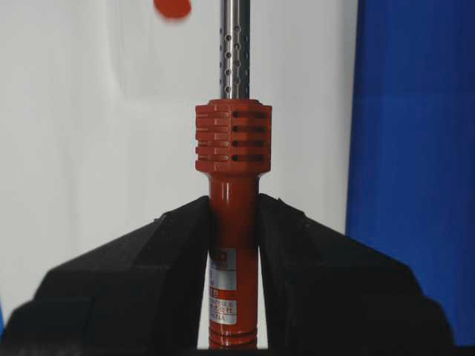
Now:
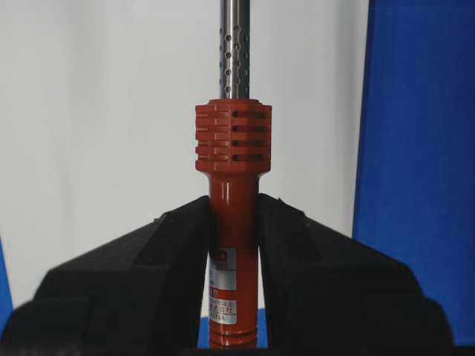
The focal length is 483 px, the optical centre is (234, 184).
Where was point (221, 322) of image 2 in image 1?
moved
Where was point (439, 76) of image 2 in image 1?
[425, 157]
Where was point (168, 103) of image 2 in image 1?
[167, 191]
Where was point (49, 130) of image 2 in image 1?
[54, 220]
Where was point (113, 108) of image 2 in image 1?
[115, 198]
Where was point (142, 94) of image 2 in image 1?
[142, 184]
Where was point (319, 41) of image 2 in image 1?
[310, 131]
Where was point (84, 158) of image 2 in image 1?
[87, 243]
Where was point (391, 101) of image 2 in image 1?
[379, 182]
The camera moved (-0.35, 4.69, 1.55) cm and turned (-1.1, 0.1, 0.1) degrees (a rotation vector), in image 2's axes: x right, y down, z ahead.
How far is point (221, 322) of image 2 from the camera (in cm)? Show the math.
In image 1: it moved, so can't triangulate
Depth: about 15.7 cm
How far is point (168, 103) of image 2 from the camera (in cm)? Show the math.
In image 1: (167, 191)
Lens distortion: small
Corrected for the turn = (167, 191) rotated by (1.1, -0.1, -0.1) degrees = (166, 182)
Shift in y = 182 - 103 = 79 px
Pixels from centre = 182 - 184 = -2 px
Depth = (focal length * move down - pixels from centre * move ahead) / shift = (483 * 4.69 - (-2) * 1.55) / 79 = (2265.27 - (-3.1)) / 79 = 2268.37 / 79 = 28.7 cm
